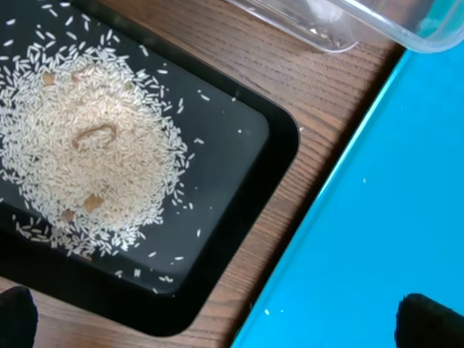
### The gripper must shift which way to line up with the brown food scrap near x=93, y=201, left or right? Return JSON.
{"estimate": "left"}

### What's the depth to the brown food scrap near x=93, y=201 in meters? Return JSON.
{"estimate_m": 0.275}

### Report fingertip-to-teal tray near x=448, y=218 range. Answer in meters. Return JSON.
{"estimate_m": 0.293}

